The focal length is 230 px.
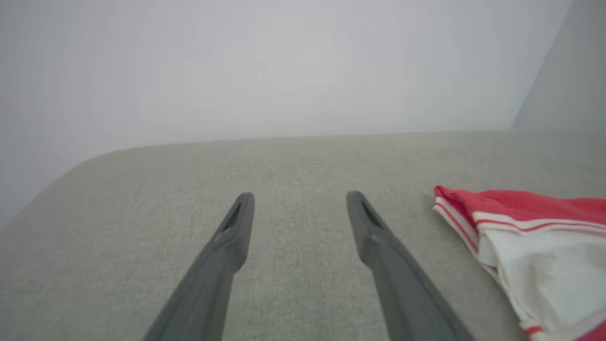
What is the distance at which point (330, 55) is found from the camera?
0.516 metres

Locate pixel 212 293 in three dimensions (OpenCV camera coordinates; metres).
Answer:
(-0.025, 0.036, 0.063)

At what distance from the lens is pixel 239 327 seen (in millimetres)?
153

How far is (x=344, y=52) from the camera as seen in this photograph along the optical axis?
20.35 inches

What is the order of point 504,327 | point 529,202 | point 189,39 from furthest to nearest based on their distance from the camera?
1. point 189,39
2. point 529,202
3. point 504,327

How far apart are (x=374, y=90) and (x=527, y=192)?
0.413 meters

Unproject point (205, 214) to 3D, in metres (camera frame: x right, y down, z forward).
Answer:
(-0.103, 0.055, 0.243)

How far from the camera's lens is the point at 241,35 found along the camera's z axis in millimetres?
470

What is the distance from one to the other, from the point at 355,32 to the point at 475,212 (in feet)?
1.457

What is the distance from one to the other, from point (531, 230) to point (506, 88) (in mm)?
623

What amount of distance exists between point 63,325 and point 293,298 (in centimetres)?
16.9

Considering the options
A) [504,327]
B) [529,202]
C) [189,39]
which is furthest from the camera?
[189,39]

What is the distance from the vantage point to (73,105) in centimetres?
49.4

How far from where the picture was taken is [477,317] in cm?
15.3

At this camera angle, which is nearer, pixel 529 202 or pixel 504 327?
pixel 504 327

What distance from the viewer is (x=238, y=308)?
0.164m

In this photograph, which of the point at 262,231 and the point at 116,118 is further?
the point at 116,118

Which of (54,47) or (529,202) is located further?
(54,47)

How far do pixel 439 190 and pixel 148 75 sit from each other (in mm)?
574

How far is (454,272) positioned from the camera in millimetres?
180

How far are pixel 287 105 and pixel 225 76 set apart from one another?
0.503 feet

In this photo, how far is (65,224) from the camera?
9.54 inches

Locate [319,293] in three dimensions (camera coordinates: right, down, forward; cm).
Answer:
(1.2, 9.8, 17.0)
